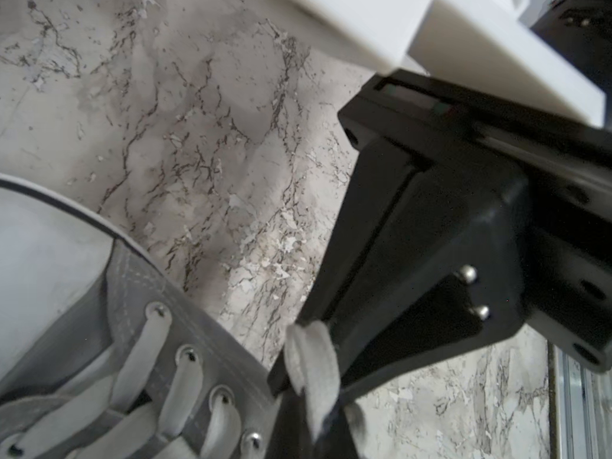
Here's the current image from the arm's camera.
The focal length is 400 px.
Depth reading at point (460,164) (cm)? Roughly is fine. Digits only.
10

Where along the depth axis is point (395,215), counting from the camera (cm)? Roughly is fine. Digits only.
11

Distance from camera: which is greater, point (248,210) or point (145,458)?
point (248,210)

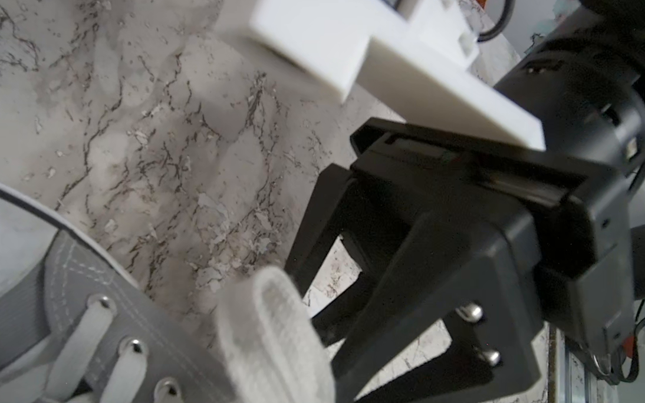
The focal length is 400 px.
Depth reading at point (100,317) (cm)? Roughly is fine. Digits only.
11

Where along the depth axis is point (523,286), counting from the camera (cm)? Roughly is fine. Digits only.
11

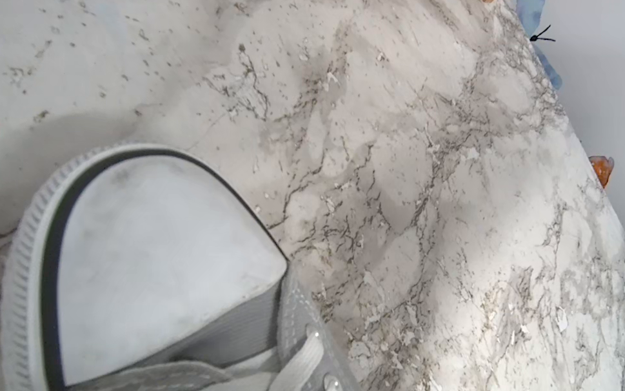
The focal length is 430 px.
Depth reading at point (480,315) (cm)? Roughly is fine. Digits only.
27

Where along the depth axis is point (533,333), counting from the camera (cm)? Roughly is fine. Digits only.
30

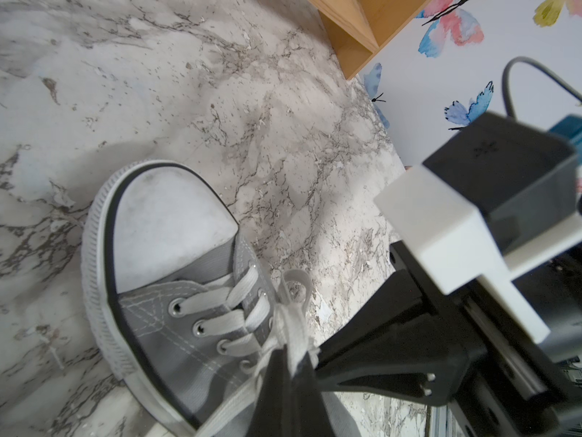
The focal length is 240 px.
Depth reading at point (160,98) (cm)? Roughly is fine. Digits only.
18

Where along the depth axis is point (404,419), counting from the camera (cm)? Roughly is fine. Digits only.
28

